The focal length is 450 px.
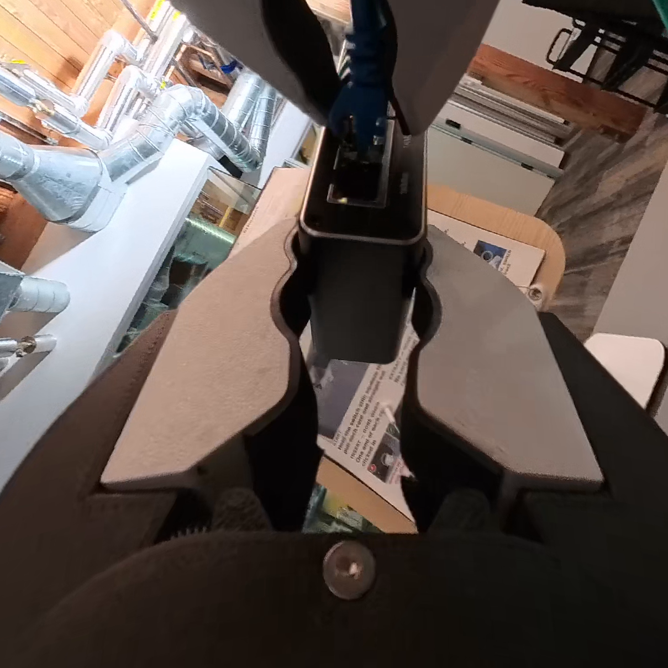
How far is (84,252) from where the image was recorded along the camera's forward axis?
2.913 metres

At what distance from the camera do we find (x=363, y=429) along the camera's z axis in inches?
18.72

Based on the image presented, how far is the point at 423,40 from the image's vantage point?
2.74 inches

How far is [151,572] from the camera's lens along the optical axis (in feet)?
0.186

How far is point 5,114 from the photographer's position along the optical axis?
254.8 centimetres

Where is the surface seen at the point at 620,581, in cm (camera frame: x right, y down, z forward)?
(3.4, 2.8, 5.6)

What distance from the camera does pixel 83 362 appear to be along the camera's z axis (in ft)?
9.683

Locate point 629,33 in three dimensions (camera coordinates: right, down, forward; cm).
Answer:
(115.4, -117.2, 147.2)

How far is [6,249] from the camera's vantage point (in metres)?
2.991

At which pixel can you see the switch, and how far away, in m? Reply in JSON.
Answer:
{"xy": [358, 280], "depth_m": 0.106}

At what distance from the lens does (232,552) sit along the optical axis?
0.189ft

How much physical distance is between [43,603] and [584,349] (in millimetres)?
87
